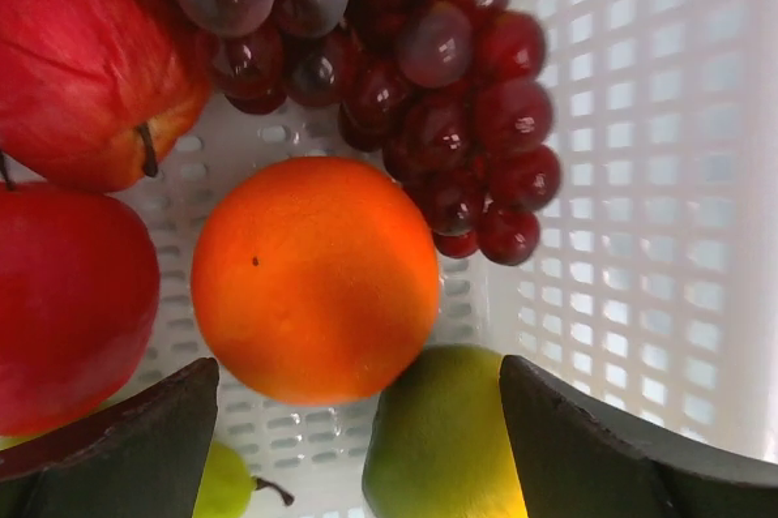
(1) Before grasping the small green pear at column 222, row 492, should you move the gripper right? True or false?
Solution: false
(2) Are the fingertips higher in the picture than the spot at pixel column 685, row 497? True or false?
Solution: true
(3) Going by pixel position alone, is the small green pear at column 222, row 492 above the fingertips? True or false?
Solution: false
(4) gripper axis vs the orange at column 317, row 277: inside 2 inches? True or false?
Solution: true
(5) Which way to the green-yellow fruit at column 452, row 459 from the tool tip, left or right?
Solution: right
